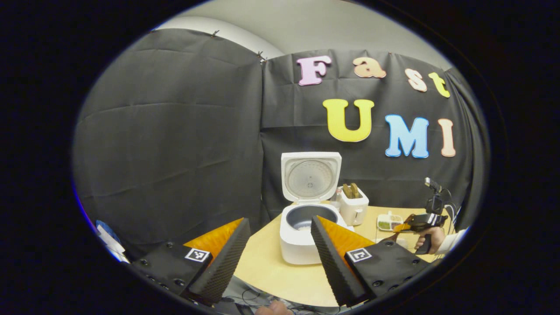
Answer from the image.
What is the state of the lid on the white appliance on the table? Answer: Open and raised
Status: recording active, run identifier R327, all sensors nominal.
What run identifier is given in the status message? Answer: The run identifier given is R327.
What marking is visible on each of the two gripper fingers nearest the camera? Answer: A black-and-white square marker
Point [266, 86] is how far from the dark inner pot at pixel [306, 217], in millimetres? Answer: 1251 mm
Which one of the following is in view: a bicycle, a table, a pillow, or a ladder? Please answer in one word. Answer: Table
